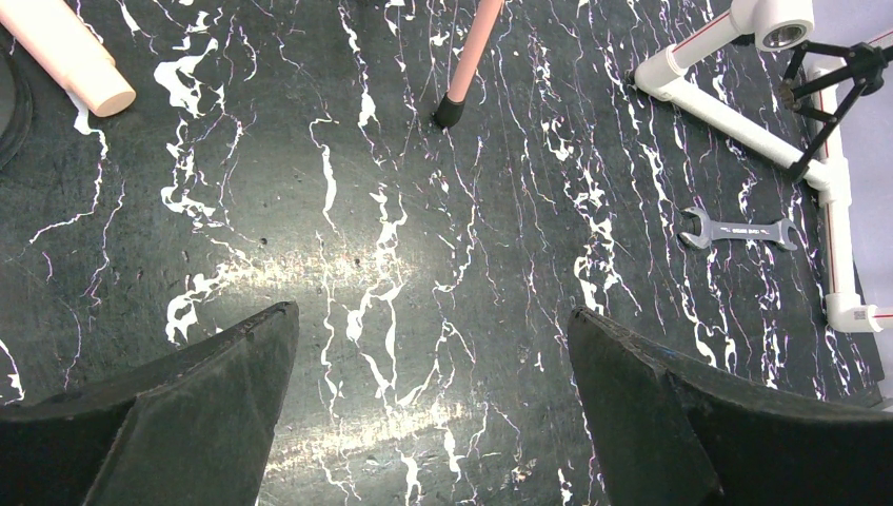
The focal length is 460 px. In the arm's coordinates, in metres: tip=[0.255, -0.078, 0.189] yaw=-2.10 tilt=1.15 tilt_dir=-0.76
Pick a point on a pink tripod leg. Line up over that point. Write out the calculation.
Pink tripod leg: pixel (448, 115)
Where the gripper would land: (313, 335)
Gap right in the picture ≈ 0.092 m
Gap up in the picture ≈ 0.173 m
Picture right, in the arm's axes = (cos(yaw), sin(yaw)) = (cos(-2.10), sin(-2.10)) = (-0.505, -0.863)
Picture up, in the arm's axes = (-sin(yaw), cos(yaw)) = (0.863, -0.505)
Move = gap right * picture right + gap up * picture up = 0.092 * (-0.505, -0.863) + 0.173 * (0.863, -0.505) = (0.103, -0.167) m
New position = tip + move = (0.255, -0.078) + (0.103, -0.167) = (0.358, -0.245) m
Distance to move = sqrt(0.103^2 + (-0.167)^2) = 0.196 m
Lined up already (within 0.02 m)? 0.196 >= 0.02, so no
